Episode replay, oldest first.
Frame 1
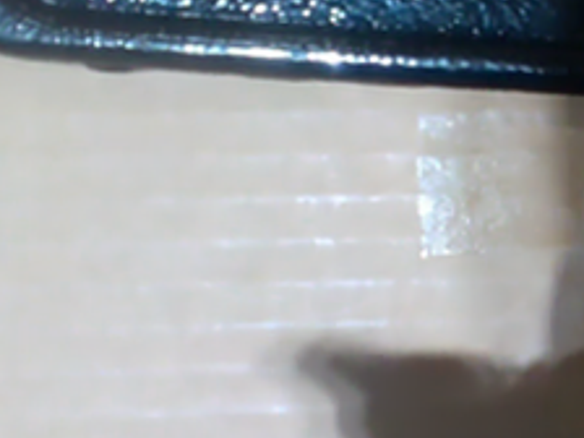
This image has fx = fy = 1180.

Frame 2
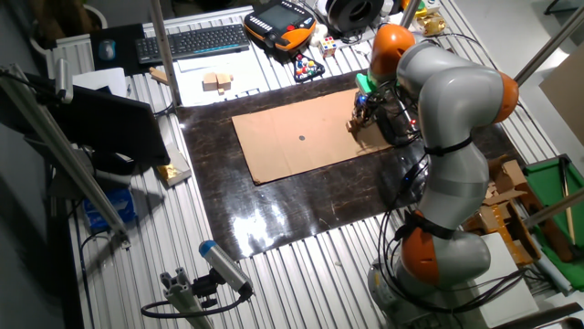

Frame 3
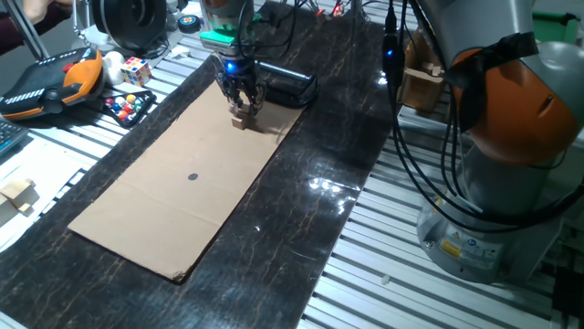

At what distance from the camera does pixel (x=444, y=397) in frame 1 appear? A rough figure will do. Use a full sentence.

By my estimate, pixel (x=444, y=397) in frame 1 is 9 inches from the camera.

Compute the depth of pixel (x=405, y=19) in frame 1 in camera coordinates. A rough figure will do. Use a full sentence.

The z-distance from the camera to pixel (x=405, y=19) in frame 1 is 8 inches.

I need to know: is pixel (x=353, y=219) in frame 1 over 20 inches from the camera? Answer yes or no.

No.

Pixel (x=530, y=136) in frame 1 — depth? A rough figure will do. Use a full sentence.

The estimated depth of pixel (x=530, y=136) in frame 1 from the camera is 8 inches.

